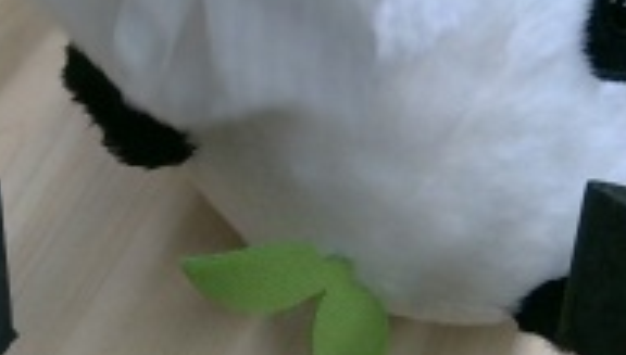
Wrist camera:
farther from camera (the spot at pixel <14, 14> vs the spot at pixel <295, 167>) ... spot at pixel <14, 14>
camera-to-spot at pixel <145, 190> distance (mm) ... 196
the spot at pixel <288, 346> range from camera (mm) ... 181
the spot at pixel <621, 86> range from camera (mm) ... 119
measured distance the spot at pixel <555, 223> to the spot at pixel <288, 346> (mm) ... 82
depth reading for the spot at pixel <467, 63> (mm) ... 119
